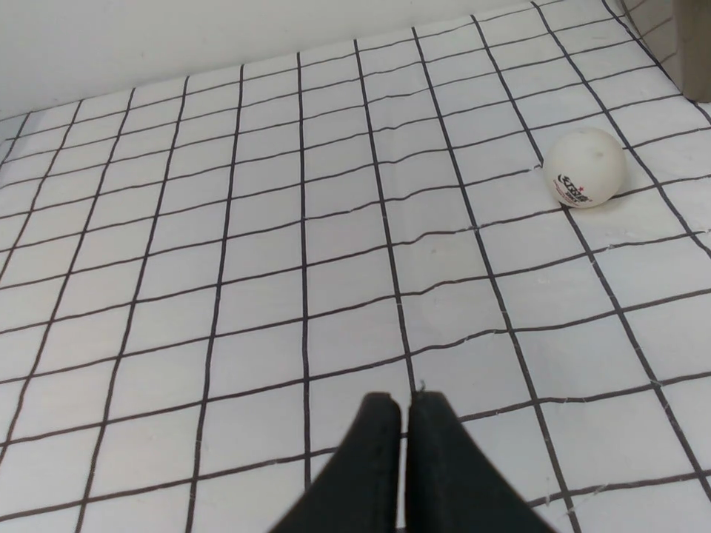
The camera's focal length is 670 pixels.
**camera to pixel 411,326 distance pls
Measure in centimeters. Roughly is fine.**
31

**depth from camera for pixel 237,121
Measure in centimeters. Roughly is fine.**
49

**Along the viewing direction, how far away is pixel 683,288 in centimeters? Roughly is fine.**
29

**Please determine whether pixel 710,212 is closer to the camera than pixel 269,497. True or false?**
false

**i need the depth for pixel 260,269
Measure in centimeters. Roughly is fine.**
36

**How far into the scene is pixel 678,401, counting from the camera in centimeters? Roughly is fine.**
25

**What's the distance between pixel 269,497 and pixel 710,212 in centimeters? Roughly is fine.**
24

